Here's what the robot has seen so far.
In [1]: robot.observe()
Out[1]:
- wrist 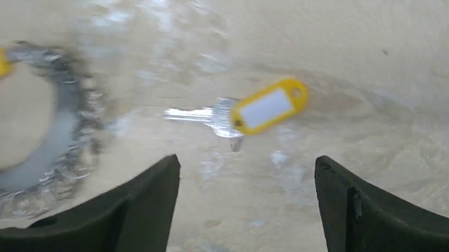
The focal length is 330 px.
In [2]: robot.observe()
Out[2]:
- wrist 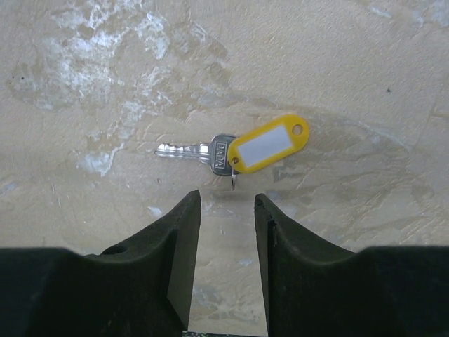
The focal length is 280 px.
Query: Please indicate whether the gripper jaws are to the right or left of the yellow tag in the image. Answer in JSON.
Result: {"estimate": "left"}
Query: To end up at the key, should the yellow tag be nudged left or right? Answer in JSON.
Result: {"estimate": "left"}
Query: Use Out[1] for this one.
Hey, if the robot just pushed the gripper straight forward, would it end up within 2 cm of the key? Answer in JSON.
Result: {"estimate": false}
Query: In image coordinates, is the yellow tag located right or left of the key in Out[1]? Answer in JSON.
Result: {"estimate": "right"}
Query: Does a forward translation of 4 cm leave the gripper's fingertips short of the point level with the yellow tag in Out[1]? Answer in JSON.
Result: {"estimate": true}
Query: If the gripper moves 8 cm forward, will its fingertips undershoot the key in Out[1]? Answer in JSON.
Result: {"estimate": false}
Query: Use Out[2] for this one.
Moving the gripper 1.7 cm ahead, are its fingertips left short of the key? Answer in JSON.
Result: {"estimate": true}
